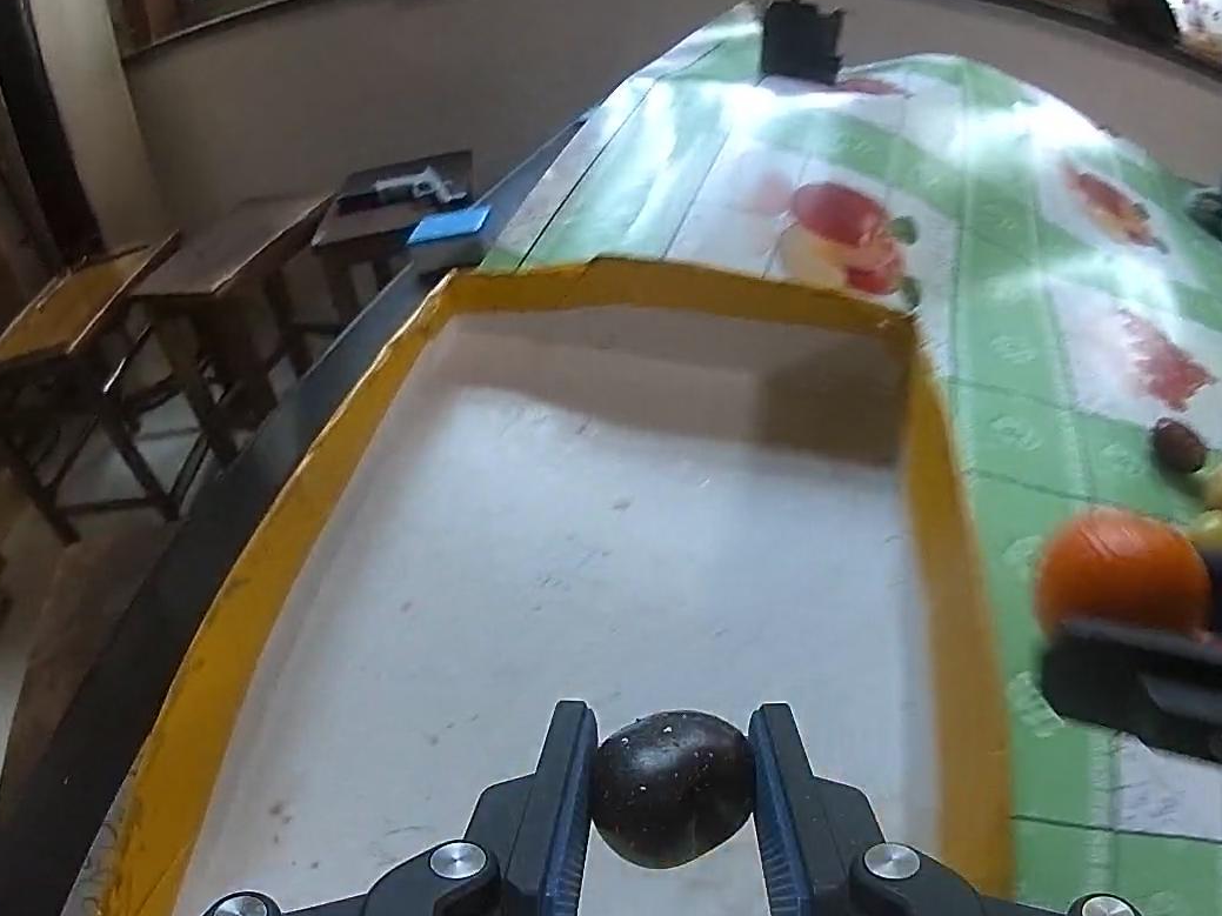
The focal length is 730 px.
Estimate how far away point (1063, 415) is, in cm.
28.2
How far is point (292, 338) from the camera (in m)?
1.38
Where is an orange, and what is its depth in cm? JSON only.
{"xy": [1112, 565], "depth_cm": 10.9}
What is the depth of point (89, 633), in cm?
52.8
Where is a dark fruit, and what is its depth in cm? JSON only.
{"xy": [674, 782], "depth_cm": 10.4}
